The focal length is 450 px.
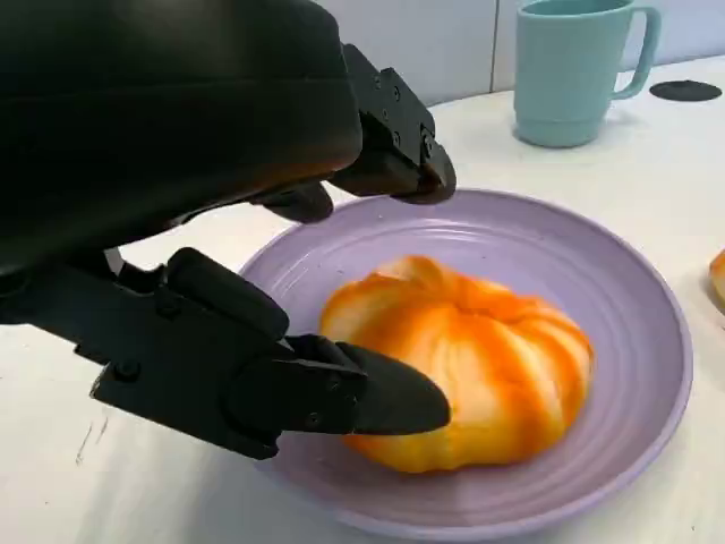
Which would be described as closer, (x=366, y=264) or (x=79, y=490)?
(x=79, y=490)

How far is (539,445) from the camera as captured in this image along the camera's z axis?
14.1 centimetres

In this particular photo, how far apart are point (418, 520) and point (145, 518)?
0.315ft

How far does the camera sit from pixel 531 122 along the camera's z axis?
0.338 metres

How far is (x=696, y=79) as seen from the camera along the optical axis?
16.05 inches

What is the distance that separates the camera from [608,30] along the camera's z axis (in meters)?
0.282

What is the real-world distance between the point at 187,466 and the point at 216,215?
192 millimetres

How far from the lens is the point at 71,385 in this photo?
0.204 m

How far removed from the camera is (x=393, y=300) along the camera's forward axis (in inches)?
6.60

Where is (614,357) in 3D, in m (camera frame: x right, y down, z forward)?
(0.098, 0.033, 0.176)

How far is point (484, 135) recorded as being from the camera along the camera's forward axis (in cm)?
36.9

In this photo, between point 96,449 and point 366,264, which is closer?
point 96,449

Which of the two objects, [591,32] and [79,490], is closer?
[79,490]

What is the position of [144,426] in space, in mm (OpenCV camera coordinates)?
(-93, 64, 183)

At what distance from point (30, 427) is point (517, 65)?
1.210ft

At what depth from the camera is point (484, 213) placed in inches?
9.92

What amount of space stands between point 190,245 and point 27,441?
140 millimetres

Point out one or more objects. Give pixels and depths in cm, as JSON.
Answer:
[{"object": "others", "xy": [476, 374], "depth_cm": 14.2}, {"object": "plate", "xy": [636, 340], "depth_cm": 17.6}]
